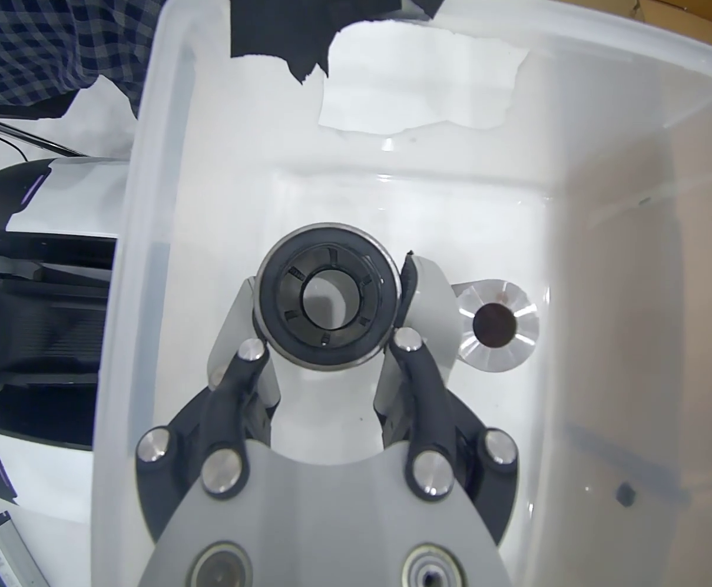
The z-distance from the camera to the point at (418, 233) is seventeen centimetres.
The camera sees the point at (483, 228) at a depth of seventeen centimetres.
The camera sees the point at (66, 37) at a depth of twenty centimetres.
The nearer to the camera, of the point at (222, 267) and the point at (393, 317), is the point at (393, 317).
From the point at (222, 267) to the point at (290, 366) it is seven centimetres.
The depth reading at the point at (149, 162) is seven centimetres.
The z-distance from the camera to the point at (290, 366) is sixteen centimetres.
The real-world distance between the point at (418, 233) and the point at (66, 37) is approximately thirty-six centimetres.
